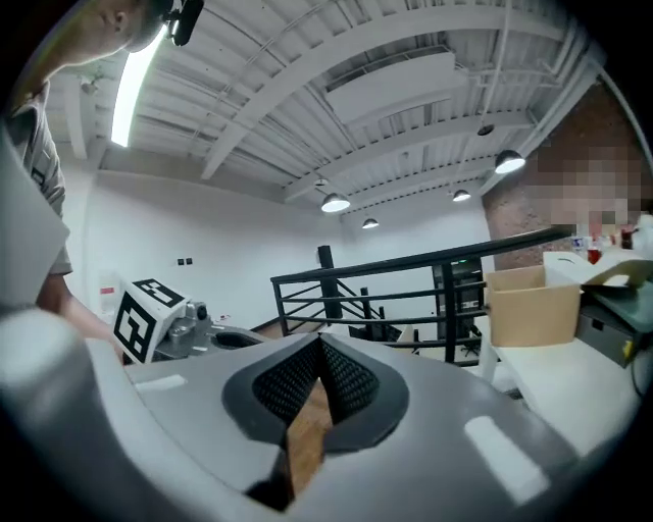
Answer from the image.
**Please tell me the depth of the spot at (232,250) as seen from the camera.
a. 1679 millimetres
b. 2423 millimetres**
b

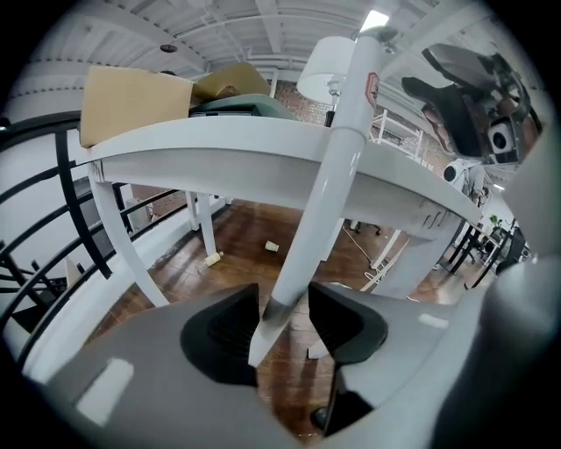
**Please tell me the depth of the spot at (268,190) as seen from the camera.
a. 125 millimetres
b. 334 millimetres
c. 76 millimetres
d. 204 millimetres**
a

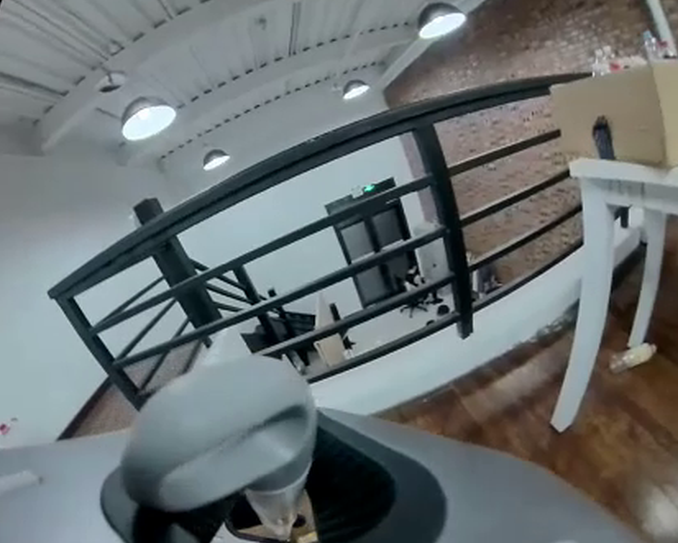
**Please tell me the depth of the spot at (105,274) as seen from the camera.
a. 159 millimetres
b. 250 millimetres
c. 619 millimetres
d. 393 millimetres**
c

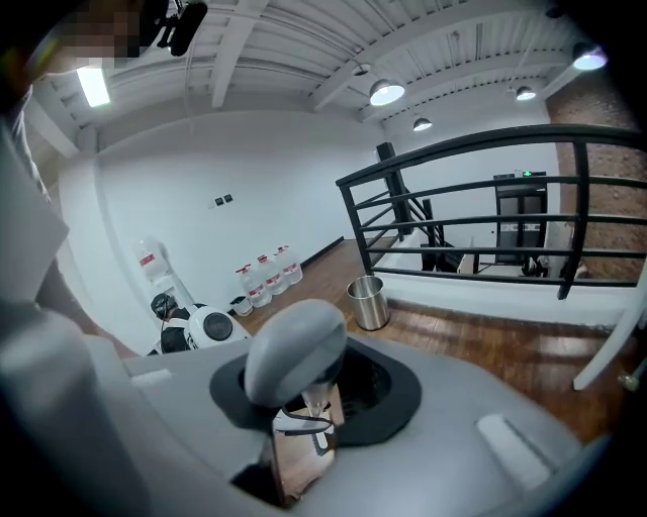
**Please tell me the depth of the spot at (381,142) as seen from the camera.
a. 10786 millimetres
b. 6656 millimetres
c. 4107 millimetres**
c

